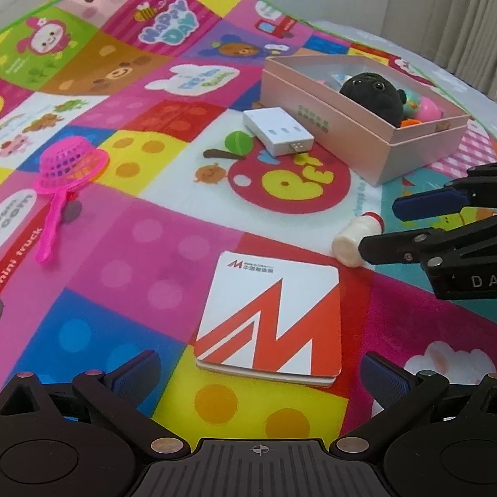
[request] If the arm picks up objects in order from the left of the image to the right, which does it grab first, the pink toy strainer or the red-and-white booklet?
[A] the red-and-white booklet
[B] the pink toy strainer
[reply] [B]
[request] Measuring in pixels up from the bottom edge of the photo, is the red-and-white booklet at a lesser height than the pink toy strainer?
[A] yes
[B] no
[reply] [A]
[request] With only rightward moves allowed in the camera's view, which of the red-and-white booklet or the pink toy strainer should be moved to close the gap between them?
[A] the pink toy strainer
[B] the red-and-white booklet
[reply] [A]
